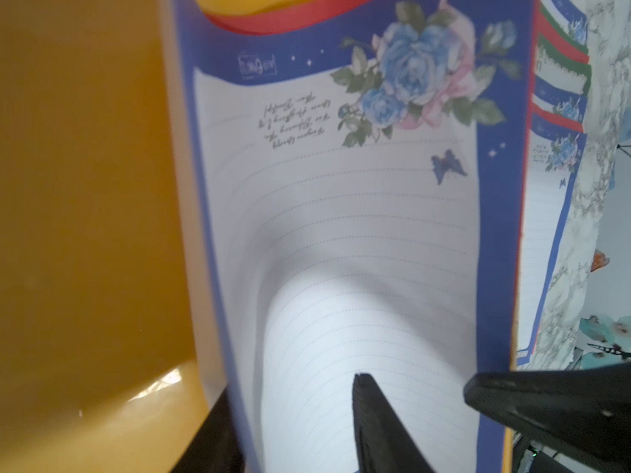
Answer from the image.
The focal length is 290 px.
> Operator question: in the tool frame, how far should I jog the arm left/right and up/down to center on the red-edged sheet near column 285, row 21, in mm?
left 5 and up 102
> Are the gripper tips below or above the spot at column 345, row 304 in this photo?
Below.
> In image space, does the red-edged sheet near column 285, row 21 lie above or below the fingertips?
Above.
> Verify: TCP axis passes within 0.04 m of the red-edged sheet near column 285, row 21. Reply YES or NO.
NO.
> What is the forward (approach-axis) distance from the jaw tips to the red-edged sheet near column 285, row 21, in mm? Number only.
61
